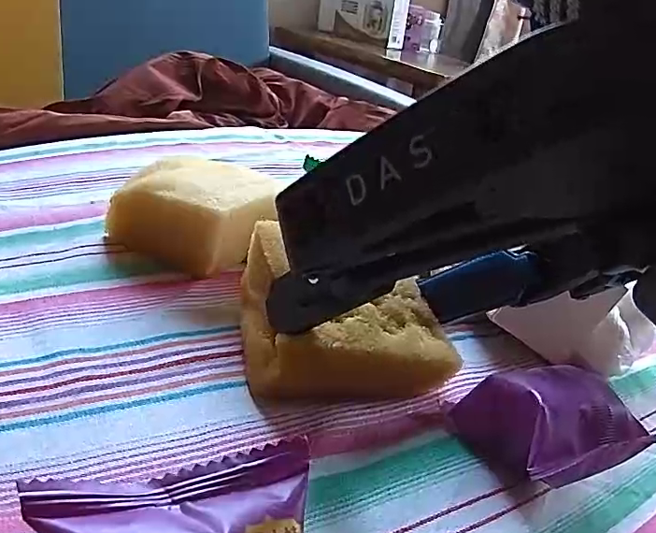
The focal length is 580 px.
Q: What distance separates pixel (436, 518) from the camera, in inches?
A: 5.9 in
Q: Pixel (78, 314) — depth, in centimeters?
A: 19.6 cm
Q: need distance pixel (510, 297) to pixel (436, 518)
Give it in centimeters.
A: 7.8 cm
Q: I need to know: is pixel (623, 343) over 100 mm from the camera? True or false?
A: true
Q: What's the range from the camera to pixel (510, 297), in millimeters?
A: 189 mm
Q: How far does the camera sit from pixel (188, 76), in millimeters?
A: 599 mm
